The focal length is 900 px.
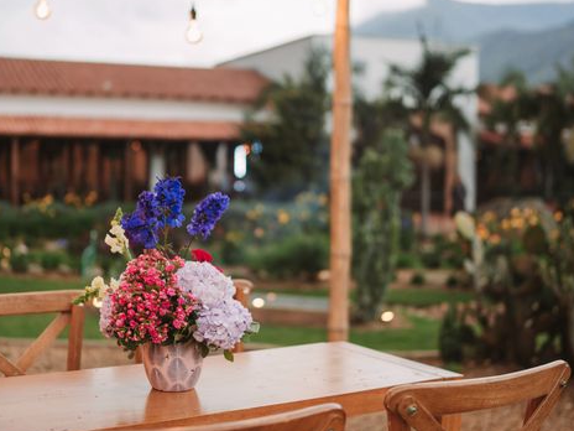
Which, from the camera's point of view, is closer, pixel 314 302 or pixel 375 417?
pixel 375 417

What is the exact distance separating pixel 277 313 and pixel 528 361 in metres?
4.96

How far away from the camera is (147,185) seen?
2353 centimetres

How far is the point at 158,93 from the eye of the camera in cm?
2405

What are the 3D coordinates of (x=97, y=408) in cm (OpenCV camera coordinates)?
(-60, 60, 281)

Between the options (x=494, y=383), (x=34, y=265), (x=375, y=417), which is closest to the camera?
(x=494, y=383)

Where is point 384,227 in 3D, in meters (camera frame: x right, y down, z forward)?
(1.15, 0.14, 10.74)

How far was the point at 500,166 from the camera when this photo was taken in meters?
27.1

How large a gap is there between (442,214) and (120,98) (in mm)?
10044

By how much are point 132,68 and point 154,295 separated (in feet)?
77.9

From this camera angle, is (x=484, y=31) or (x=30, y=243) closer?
(x=30, y=243)

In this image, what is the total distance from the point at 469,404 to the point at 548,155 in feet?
81.4

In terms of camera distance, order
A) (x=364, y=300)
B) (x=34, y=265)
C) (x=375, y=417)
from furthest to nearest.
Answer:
(x=34, y=265)
(x=364, y=300)
(x=375, y=417)

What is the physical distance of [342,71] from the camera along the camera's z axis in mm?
6173

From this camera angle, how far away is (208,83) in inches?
1024

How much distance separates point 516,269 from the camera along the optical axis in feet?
23.0

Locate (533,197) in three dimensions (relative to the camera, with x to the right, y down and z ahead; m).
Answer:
(7.11, -0.52, 26.15)

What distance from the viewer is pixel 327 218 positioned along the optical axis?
58.7ft

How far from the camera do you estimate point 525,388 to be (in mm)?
2458

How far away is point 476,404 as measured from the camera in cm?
237

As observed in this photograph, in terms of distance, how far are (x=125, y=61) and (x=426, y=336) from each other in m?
17.8

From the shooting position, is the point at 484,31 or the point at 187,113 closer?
the point at 187,113

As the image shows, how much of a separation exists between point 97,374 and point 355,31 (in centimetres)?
2645
